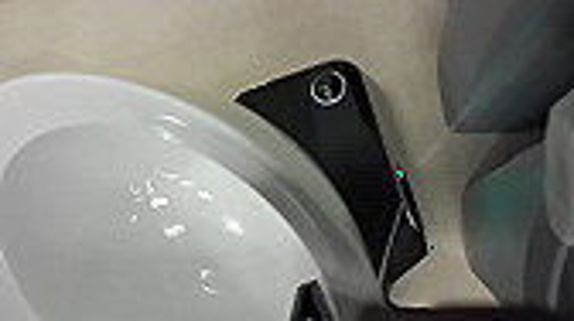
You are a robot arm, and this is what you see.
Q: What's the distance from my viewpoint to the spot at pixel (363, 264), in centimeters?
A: Looks like 16.4 cm.
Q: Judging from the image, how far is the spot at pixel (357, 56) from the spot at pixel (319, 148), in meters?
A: About 0.340 m, straight-line.
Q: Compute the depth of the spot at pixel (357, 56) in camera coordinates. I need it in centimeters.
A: 73.3 cm.
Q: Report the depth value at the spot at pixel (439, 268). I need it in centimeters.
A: I'd say 74.3 cm.
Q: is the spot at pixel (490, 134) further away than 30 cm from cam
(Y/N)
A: Y
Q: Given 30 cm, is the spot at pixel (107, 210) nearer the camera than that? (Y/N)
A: Y
